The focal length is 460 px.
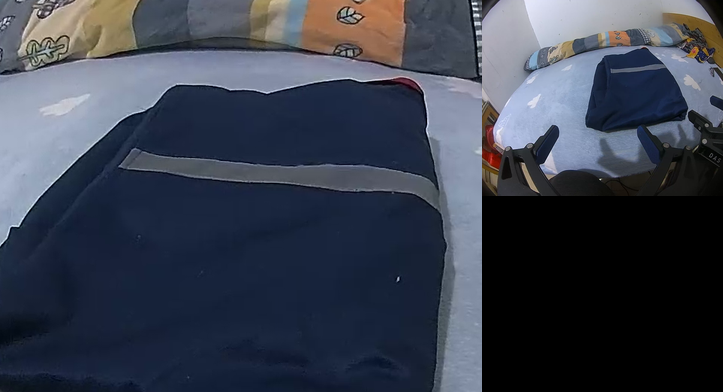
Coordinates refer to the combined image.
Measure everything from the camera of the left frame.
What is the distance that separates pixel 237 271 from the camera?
0.783ft

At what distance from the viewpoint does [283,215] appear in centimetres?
26.7

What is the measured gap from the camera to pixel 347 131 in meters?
0.332

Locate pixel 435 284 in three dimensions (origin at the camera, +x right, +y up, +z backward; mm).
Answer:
(104, -45, -228)

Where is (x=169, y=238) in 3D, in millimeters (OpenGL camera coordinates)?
(-41, -23, -262)

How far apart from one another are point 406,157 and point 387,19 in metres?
0.471

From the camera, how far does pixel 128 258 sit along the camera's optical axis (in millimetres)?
253

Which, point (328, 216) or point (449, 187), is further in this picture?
point (449, 187)

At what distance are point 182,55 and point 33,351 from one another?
0.667 metres

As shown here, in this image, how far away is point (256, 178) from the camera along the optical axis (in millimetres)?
294

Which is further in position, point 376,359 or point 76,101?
point 76,101

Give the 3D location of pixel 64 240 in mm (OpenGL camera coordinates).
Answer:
(-106, -21, -261)

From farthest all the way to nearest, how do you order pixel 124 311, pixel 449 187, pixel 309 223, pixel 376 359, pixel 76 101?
pixel 76 101, pixel 449 187, pixel 309 223, pixel 124 311, pixel 376 359

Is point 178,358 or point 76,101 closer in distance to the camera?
point 178,358

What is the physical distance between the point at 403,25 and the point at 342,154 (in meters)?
0.477

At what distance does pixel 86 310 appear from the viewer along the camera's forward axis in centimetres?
23.1

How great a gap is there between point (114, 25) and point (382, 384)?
80.0 cm

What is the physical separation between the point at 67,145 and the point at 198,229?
0.313 meters

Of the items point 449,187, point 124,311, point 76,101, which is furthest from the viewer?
point 76,101

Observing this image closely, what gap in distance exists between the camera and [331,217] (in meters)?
0.262

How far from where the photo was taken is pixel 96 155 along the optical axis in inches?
13.55

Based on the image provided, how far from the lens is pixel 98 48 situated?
834 mm

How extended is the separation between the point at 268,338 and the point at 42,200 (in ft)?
0.647
